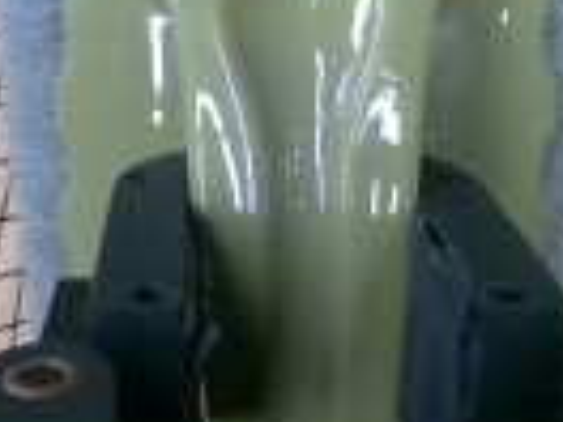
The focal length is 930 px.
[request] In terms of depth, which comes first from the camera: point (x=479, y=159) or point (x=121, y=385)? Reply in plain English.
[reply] Between point (x=121, y=385) and point (x=479, y=159), the nearer to the camera turns out to be point (x=121, y=385).
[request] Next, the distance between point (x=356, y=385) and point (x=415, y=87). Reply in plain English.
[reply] Measured point to point, point (x=356, y=385) and point (x=415, y=87) are 0.028 m apart.
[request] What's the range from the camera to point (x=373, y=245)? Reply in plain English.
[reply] Relative to the camera, point (x=373, y=245) sits at a depth of 0.087 m.
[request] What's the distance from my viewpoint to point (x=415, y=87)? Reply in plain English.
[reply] The camera is separated from point (x=415, y=87) by 0.085 m.
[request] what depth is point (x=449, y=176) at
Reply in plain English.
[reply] The distance between the lens and point (x=449, y=176) is 0.093 m.
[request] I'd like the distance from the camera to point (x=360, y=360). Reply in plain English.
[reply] Looking through the camera, point (x=360, y=360) is about 0.089 m away.
